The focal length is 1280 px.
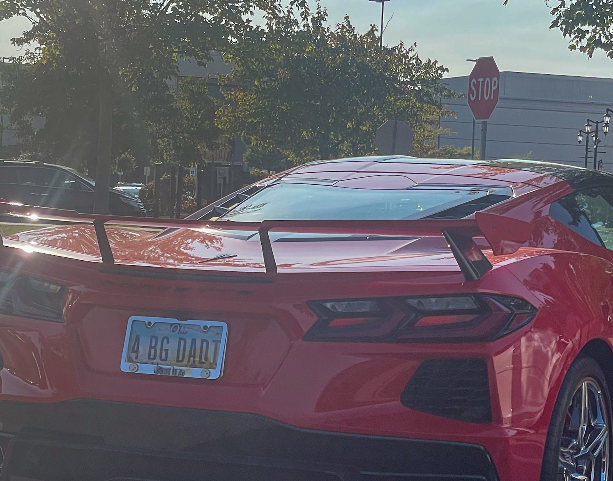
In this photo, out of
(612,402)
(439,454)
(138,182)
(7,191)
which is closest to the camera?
(439,454)

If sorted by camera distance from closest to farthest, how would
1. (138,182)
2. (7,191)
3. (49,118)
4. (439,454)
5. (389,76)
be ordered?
(439,454)
(7,191)
(389,76)
(49,118)
(138,182)

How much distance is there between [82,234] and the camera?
4.57m

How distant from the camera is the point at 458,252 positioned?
3.55 m

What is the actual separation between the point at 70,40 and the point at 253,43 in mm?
4320

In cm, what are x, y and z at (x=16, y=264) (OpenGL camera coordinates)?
(-92, -8, -409)

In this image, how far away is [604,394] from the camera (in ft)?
13.8

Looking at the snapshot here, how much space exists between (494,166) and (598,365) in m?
1.34

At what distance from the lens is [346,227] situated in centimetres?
355

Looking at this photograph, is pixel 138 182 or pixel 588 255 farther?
pixel 138 182

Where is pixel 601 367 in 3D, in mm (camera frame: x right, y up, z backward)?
(983, -425, -4200)

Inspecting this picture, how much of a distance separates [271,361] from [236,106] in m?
49.8

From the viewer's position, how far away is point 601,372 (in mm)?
4176

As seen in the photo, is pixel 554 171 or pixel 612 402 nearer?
pixel 612 402

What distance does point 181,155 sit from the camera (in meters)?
61.7

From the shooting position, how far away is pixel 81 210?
96.7ft

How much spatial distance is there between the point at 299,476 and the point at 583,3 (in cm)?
1022

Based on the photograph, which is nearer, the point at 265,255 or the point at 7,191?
the point at 265,255

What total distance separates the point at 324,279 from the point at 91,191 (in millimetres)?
28238

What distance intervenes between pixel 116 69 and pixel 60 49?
14.5 ft

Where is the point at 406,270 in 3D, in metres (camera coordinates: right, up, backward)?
(0.28, -0.08, -3.62)

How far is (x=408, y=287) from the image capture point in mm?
3541

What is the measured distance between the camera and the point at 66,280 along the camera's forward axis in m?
3.91
